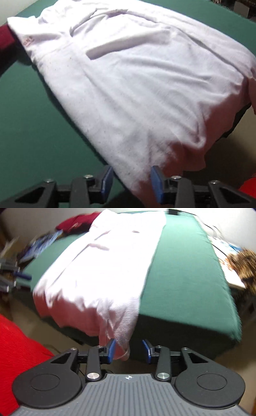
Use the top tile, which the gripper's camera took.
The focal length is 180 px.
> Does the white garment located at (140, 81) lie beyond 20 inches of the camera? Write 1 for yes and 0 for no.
0
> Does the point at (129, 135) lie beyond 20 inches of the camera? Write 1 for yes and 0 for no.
0
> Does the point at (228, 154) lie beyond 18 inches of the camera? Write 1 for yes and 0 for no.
1
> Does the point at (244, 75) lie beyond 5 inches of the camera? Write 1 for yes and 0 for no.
1
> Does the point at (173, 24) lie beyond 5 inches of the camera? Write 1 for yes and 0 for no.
1
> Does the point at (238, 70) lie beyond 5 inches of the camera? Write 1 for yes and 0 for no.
1
